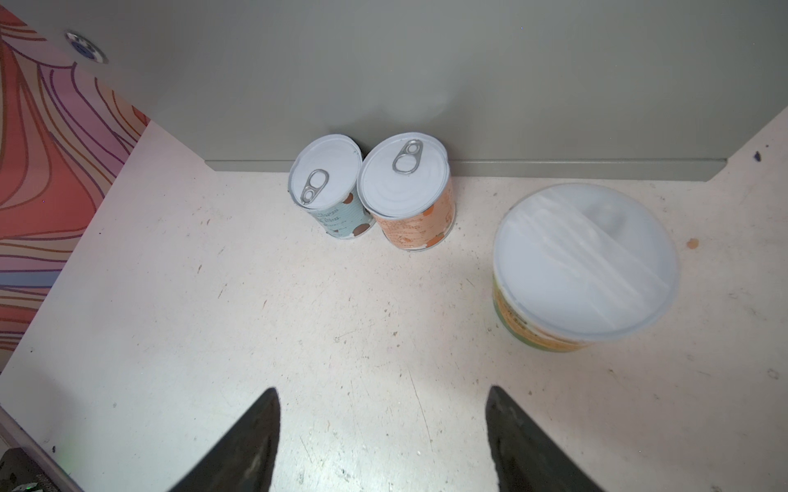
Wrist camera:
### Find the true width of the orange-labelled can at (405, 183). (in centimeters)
7.2 cm.

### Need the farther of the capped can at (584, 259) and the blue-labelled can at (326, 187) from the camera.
The blue-labelled can.

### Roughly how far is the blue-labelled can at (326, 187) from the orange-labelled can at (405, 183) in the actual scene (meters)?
0.072 m.

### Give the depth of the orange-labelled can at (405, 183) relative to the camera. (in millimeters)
214 mm.

